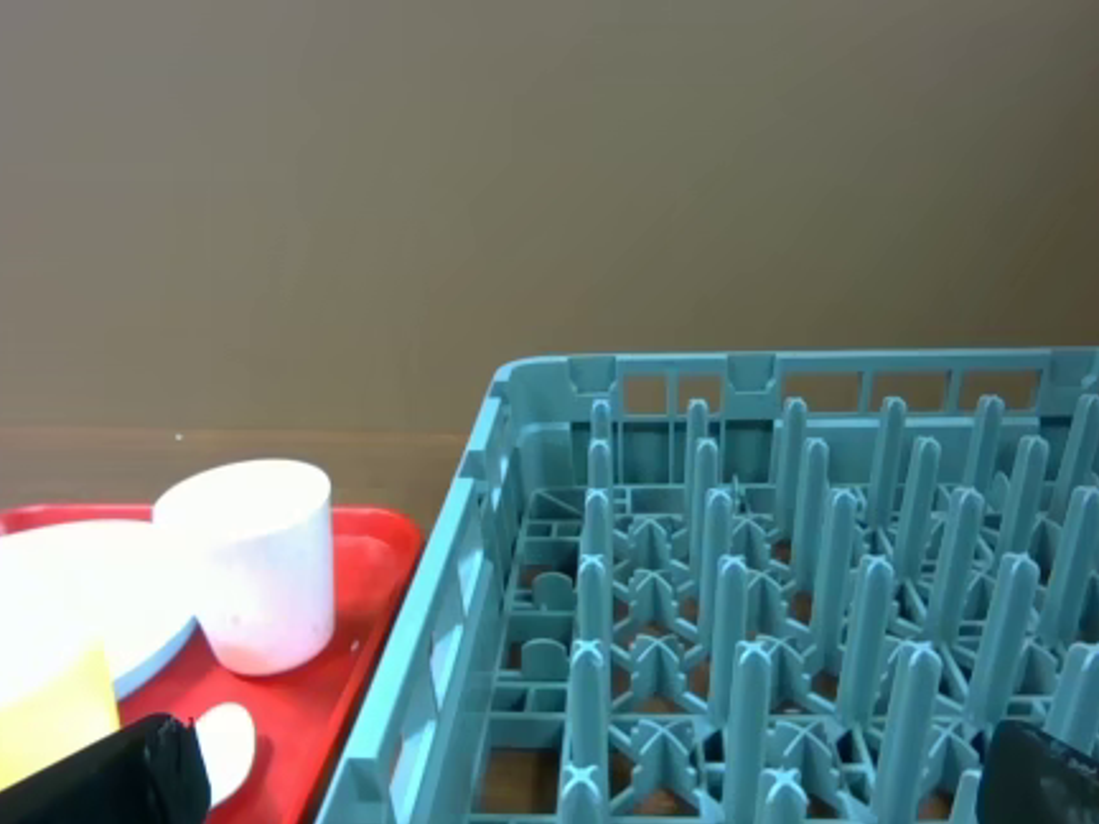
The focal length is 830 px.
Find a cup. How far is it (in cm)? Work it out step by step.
Position in the image: (245, 512)
Edge pixels: (239, 464), (249, 675)
Apparent size = √((249 - 239)² + (675 - 464)²) = 211 px
Real size ≈ 9.8 cm
Distance = focal length · real size / apparent size = 830 · 9.8 / 211 = 38.5 cm
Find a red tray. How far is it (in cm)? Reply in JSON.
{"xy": [301, 703], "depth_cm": 36.6}
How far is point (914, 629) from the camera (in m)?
0.396
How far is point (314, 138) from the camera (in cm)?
58.0
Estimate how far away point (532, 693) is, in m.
0.357
